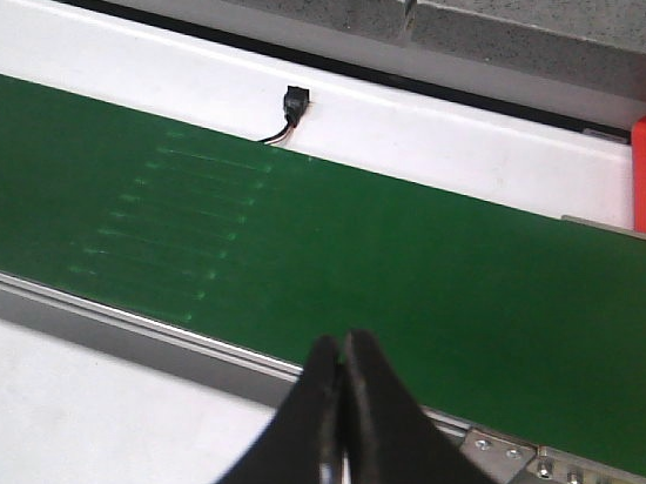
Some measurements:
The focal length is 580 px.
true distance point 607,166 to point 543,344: 246 millimetres
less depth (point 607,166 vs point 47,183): point 47,183
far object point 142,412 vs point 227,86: point 227,86
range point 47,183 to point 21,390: 130 millimetres
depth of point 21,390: 369 millimetres
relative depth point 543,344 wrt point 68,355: -65 millimetres
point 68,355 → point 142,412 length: 66 millimetres
